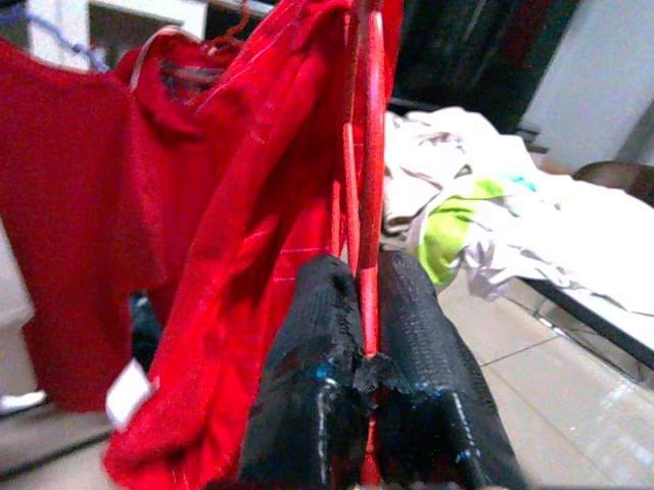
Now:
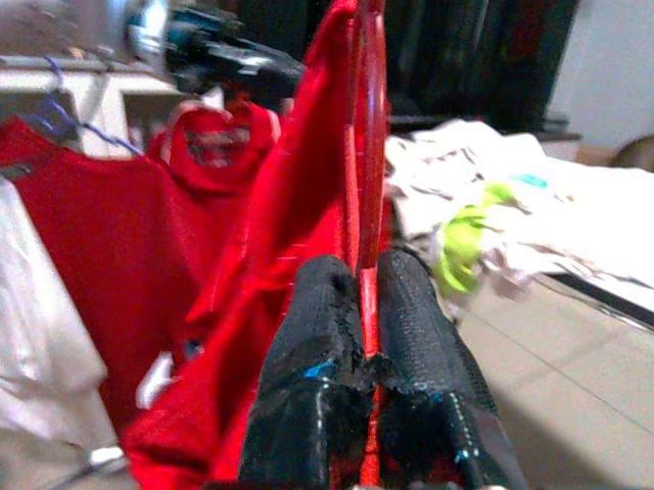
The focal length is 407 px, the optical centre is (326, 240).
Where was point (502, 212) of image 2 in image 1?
[491, 210]
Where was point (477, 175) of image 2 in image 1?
[466, 166]
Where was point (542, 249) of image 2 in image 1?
[527, 254]
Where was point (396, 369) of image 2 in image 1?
on the gripper
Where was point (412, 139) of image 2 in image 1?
[406, 118]
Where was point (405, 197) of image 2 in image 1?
[390, 177]
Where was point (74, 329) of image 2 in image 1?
out of view
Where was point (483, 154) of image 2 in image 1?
[474, 147]
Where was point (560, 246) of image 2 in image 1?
[544, 253]
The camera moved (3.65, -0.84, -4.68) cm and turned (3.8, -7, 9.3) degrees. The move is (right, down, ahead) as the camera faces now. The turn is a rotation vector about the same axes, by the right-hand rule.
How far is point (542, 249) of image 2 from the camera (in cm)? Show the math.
Same point in image 1: (527, 254)
Lens distortion: small
Corrected for the turn = (527, 254) rotated by (-3.8, 7, -9.3) degrees = (595, 244)
Disparity in x = 595 - 542 = 53 px
Pixels from centre = 595 - 326 = 269 px
Depth = (focal length × move right - pixels from centre × move ahead) / disparity = (407 × 3.65 - 269 × (-4.68)) / 53 = (1485.55 - (-1258.92)) / 53 = 2744.47 / 53 = 51.8 cm
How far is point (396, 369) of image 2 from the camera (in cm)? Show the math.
Same point in image 1: it moves with the camera, so can't triangulate
Depth by eye ≈ 6.2 cm
